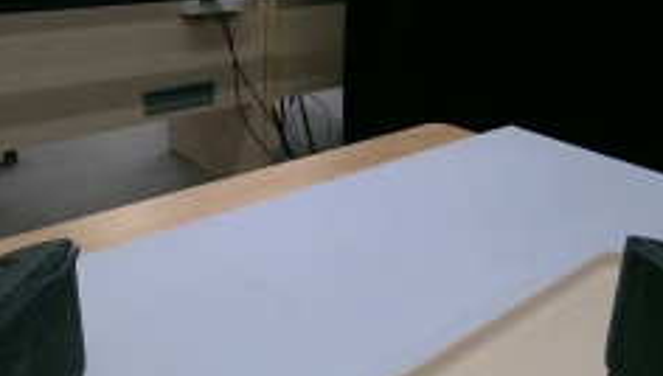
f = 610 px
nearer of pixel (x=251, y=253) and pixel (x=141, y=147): Pixel (x=251, y=253).
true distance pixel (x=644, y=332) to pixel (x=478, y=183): 491 mm.
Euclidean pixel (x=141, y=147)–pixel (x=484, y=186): 1726 mm.
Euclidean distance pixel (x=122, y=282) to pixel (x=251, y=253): 91 mm.
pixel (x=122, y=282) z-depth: 377 mm.
